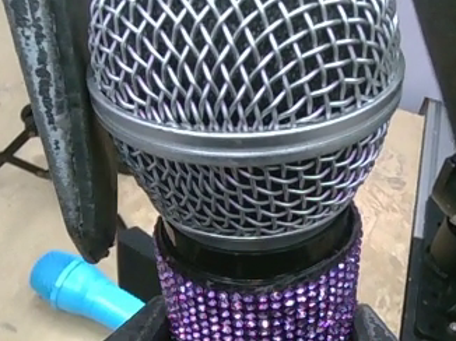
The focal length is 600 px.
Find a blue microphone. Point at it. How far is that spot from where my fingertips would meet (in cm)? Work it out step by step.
Where the fingertips would meet: at (262, 313), depth ≈ 14.8 cm
Blue microphone: at (69, 280), depth ≈ 49.7 cm
Ahead = object depth - fingertip depth = 49.7 - 14.8 = 34.9 cm
Right of the fingertips ≈ -17.9 cm
Down from the fingertips ≈ 3.0 cm
Straight-line distance = sqrt(ahead^2 + right^2 + down^2) = sqrt(34.9^2 + (-17.9)^2 + 3.0^2) = 39.3 cm
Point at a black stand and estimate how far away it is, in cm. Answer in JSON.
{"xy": [7, 157], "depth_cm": 57.3}
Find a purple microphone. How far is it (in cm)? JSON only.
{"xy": [246, 76], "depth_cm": 7.7}
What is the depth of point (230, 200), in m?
0.087
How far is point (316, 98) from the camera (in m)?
0.080
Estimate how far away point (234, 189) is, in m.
0.085
